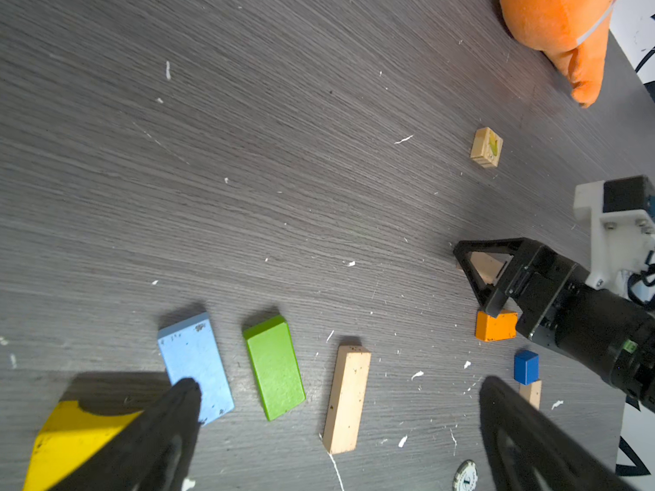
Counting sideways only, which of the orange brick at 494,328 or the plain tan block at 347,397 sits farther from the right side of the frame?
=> the plain tan block
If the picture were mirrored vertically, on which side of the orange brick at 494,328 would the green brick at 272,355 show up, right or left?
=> left
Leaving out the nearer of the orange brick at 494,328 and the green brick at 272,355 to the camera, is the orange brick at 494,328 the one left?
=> yes
